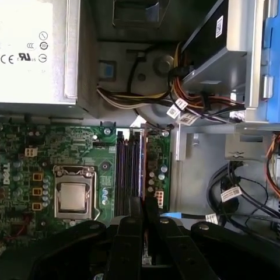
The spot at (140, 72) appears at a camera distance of 0.297m.
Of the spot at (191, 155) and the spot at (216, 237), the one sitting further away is the spot at (191, 155).
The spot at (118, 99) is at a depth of 0.279m.
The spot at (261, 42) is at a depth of 0.148m.
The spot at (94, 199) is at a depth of 0.284m.
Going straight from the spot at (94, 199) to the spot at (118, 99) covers 0.126m.
